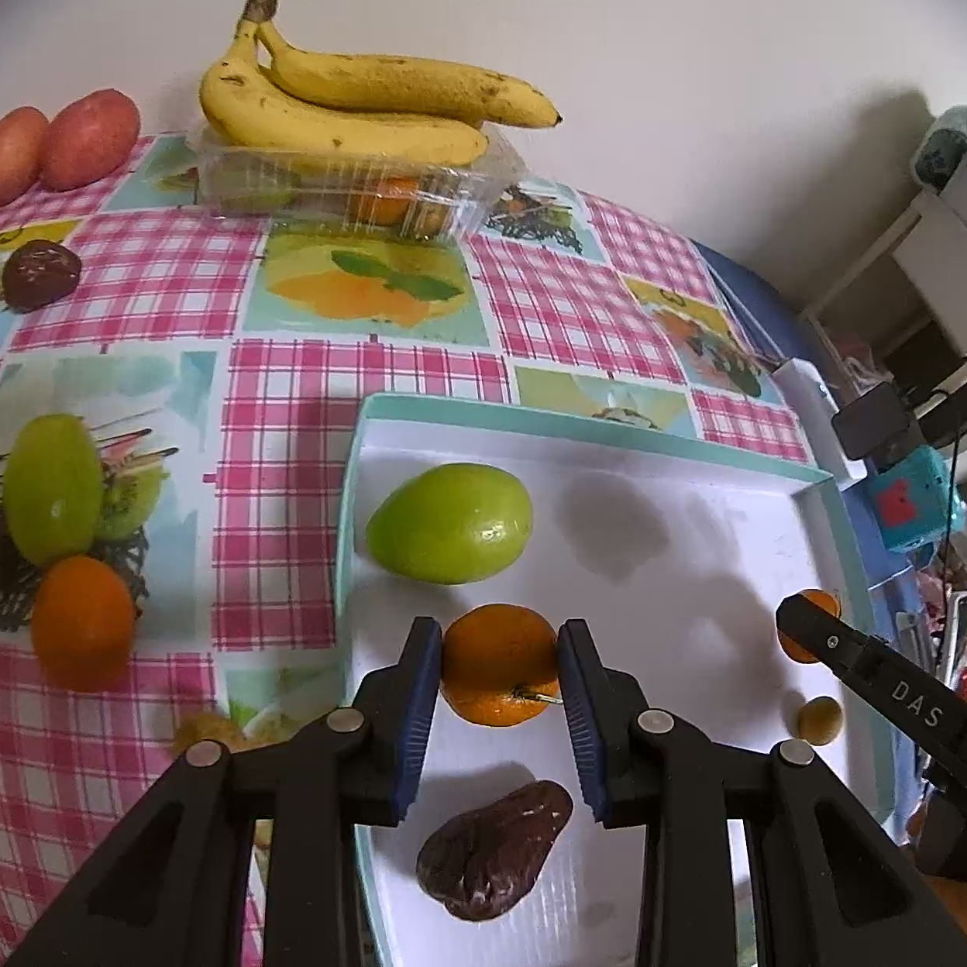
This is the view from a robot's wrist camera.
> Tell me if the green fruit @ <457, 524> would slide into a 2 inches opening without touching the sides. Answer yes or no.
yes
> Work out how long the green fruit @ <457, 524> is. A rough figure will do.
2 inches
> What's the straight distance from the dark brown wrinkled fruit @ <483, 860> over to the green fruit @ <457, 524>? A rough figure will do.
4 inches
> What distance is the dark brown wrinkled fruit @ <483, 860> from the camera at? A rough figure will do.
4 inches
